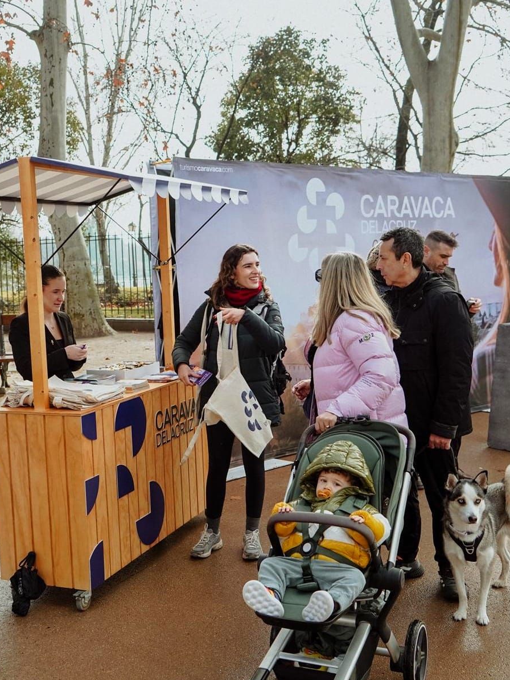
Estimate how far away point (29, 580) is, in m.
3.936
